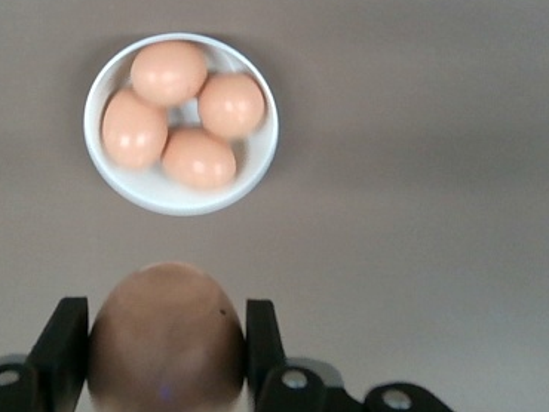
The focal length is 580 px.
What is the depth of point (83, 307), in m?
0.15
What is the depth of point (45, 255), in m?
0.45
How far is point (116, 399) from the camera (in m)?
0.14
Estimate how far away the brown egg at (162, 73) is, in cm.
35.6
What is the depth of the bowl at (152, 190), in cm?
36.6
